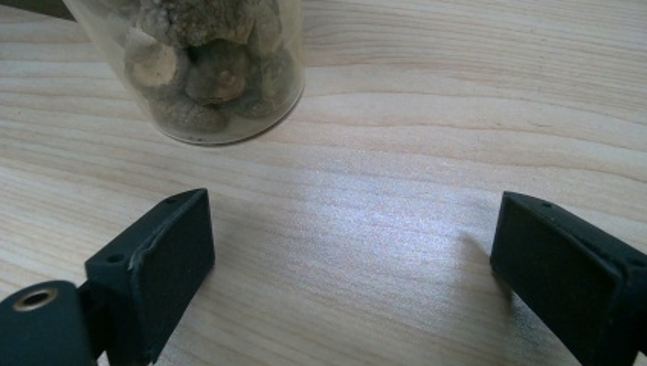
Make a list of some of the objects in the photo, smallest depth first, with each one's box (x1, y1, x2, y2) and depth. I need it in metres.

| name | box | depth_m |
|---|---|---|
| dried brown mushroom | [125, 27, 189, 98] | 0.092 |
| clear plastic jar | [64, 0, 304, 145] | 0.093 |
| dried brown mushroom | [247, 0, 282, 58] | 0.094 |
| dried brown mushroom | [185, 40, 250, 105] | 0.095 |
| dried brown mushroom | [150, 93, 227, 133] | 0.105 |
| dried brown mushroom | [237, 49, 296, 117] | 0.109 |

